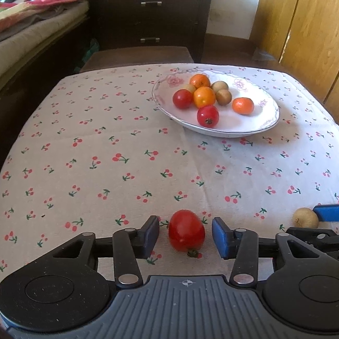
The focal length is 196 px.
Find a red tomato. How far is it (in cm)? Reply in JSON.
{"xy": [186, 232], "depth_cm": 13.6}
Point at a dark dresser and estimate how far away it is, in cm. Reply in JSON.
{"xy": [149, 23], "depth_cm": 69.6}
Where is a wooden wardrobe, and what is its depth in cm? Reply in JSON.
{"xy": [331, 46], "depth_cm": 52.9}
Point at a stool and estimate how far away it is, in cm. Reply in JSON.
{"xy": [135, 56], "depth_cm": 41.8}
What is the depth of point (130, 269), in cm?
6.7
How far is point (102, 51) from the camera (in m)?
0.442
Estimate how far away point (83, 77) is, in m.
0.341
